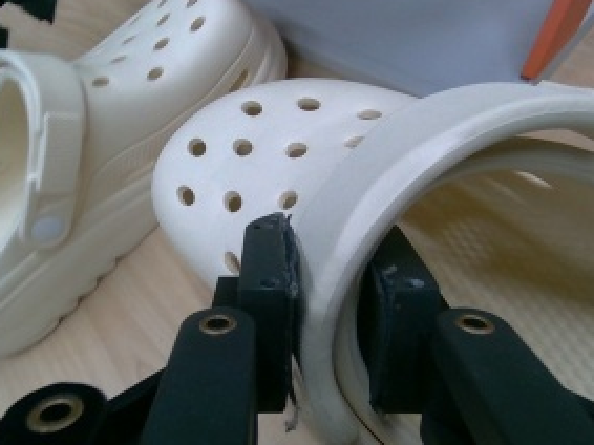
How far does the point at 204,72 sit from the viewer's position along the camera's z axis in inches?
9.36

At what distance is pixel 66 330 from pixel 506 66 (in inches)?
10.83

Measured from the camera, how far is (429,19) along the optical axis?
0.263 meters

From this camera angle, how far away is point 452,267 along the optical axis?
17.4cm

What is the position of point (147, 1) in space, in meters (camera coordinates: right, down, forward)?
(-0.128, -0.189, 0.386)

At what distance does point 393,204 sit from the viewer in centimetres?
8.3

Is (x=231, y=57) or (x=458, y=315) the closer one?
(x=458, y=315)

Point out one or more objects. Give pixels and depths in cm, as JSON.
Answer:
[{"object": "heel strap", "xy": [427, 156], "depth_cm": 8.4}]

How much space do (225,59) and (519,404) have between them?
225mm

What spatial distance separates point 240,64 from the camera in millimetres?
249

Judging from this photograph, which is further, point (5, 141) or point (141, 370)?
point (5, 141)

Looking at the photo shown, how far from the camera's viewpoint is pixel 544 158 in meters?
0.105

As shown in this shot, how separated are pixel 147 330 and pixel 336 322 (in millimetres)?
181

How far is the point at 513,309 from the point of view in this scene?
0.550ft

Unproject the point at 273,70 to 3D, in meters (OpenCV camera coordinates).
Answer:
(-0.014, -0.089, 0.267)

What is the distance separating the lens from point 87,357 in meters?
0.243

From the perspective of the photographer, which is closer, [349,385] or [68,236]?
[349,385]
